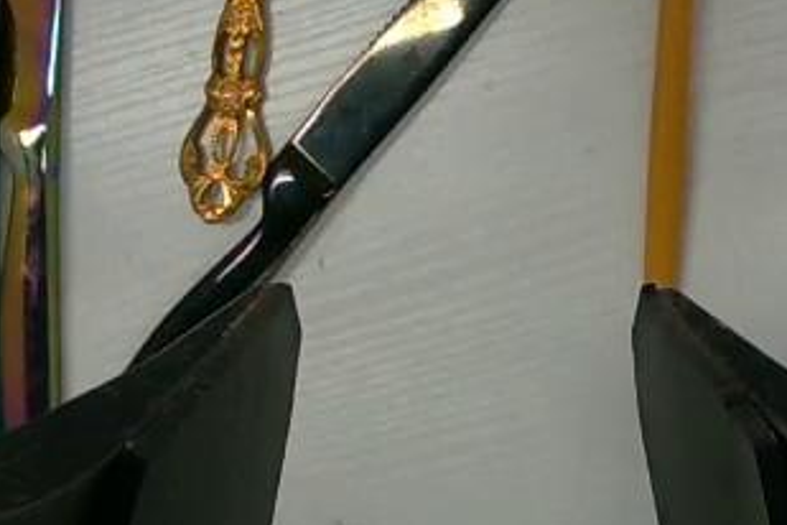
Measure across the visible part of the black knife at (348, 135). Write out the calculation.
Physical size ≈ 1.9 cm
Edge pixels: (315, 107), (371, 155)
Size in the image = √((371 - 315)² + (155 - 107)²) = 74 px
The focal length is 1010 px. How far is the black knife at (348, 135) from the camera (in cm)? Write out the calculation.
Depth = focal length · physical size / size in the image = 1010 · 1.9 / 74 = 25.9 cm
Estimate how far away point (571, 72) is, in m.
0.245
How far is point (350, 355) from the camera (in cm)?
25.8
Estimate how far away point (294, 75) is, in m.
0.262
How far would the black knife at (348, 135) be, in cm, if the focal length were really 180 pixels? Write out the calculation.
Depth = focal length · physical size / size in the image = 180 · 1.9 / 74 = 4.6 cm
